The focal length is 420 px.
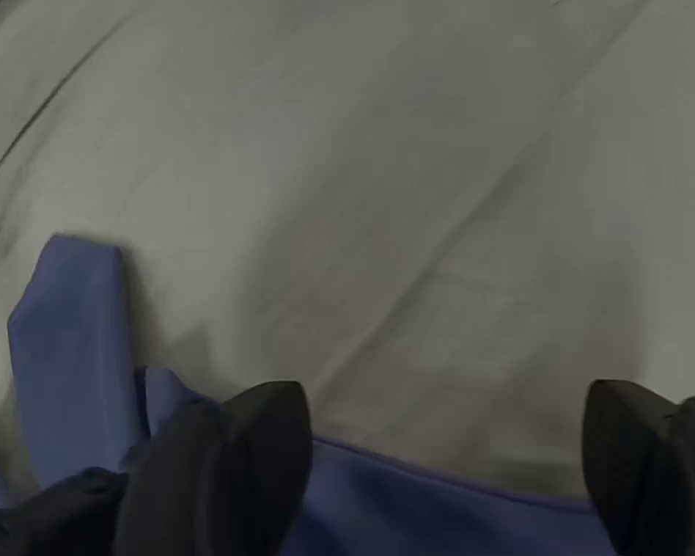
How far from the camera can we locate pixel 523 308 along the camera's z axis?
11.2 cm

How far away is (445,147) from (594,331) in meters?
0.077

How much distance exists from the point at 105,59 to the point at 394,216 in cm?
20.6

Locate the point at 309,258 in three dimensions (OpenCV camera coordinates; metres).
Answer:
(-0.012, -0.006, 0.133)

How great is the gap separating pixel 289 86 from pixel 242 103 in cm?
2.1

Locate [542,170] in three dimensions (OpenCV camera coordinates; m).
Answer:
(0.063, -0.034, 0.122)

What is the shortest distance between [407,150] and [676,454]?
11.9 centimetres

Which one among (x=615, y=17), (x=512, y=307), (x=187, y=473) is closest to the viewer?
(x=187, y=473)

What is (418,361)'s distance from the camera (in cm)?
11.5

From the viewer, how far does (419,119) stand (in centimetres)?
13.9

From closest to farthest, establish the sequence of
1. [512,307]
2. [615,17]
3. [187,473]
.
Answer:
[187,473], [512,307], [615,17]

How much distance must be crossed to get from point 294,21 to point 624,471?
21.1 cm

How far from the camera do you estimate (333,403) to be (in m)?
0.118

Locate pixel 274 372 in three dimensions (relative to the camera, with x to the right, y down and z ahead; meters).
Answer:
(-0.023, 0.029, 0.125)

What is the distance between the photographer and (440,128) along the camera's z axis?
0.136 meters

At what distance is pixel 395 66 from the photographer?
0.149 m

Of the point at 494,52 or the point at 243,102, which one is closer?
the point at 494,52

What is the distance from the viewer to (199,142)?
0.526ft

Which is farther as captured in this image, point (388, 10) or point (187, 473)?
point (388, 10)

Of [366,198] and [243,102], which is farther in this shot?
[243,102]

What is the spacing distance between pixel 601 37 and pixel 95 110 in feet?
0.822

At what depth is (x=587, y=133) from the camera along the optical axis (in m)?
0.122

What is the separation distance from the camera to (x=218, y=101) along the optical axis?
0.165m
